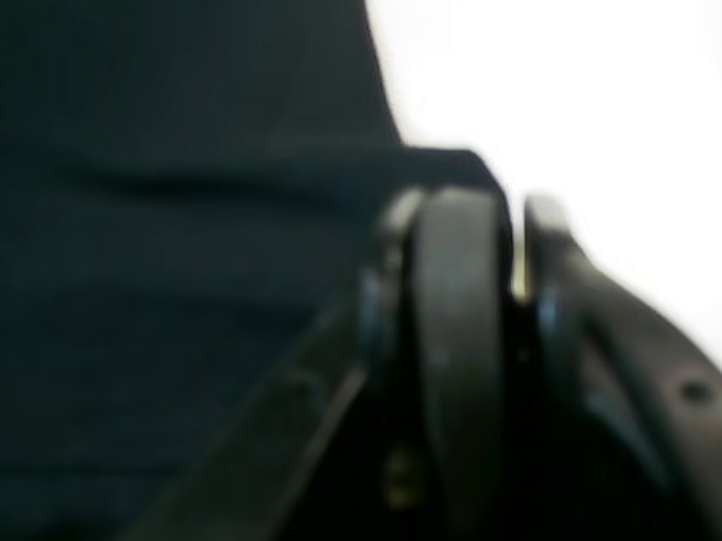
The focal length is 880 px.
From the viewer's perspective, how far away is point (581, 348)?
9.2cm

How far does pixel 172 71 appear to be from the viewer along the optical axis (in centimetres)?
18.5

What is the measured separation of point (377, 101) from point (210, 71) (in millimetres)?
33

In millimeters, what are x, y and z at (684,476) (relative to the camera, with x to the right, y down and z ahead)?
(27, 17, 69)

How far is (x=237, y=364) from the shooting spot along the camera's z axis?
155 mm

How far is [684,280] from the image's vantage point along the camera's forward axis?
16.2 centimetres

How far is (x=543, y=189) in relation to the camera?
0.171 m

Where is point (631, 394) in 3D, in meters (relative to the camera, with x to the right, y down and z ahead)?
(0.026, 0.012, 0.082)

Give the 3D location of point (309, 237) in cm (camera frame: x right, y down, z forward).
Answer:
(-0.9, -0.6, 16.9)

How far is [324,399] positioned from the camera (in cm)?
8.6

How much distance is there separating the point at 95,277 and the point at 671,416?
0.117 m

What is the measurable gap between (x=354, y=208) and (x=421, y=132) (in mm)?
22

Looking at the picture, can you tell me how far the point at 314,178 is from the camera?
171 mm

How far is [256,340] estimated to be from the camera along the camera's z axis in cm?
15.8

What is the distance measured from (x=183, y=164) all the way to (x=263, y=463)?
0.108 m

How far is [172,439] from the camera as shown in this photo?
14.5 centimetres
